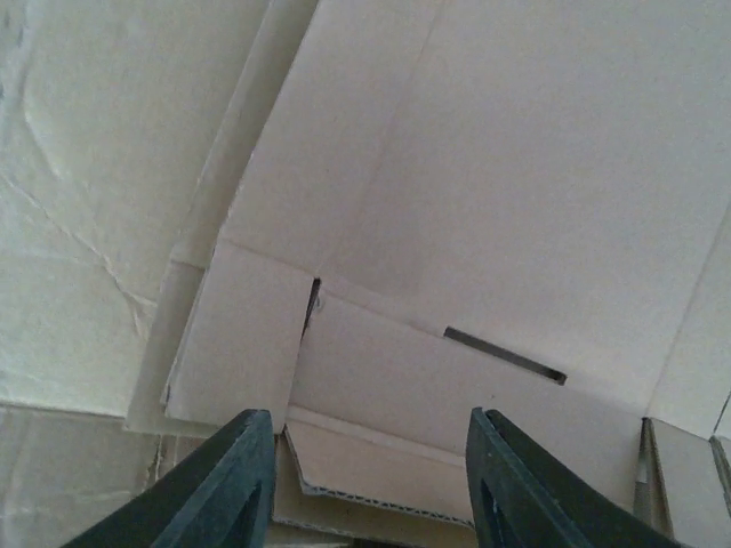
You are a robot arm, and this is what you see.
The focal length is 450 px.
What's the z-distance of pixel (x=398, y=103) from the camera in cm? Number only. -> 11.5
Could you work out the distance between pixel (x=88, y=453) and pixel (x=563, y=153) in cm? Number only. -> 15.4
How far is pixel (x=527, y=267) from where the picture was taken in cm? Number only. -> 13.4
